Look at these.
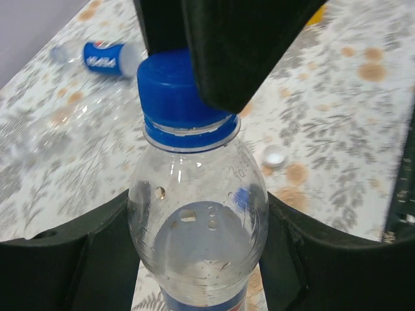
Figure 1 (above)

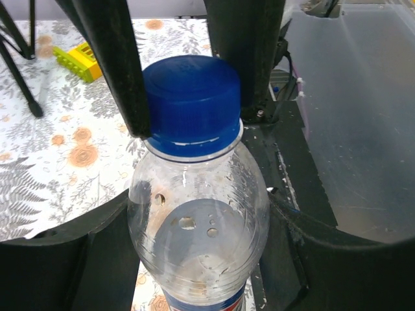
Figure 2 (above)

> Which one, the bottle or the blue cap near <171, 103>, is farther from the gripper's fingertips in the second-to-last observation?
bottle
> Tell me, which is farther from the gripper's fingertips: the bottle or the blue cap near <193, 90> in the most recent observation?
blue cap
